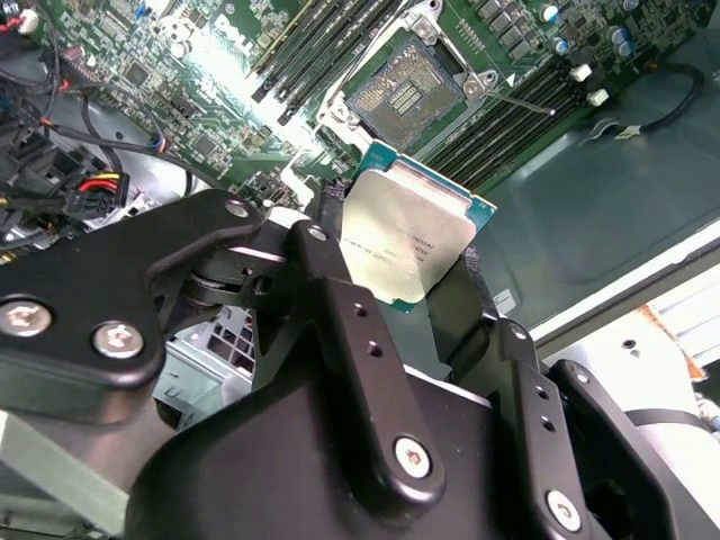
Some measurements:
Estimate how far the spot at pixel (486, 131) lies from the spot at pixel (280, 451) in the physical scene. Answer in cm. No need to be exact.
28 centimetres.
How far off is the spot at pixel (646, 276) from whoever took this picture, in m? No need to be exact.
0.18 metres.
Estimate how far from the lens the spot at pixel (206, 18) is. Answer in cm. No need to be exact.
26 centimetres.
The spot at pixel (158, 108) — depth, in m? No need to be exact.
0.30 metres.
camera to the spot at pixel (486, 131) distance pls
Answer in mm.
297 millimetres.
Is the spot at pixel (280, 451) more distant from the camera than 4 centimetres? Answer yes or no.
Yes.
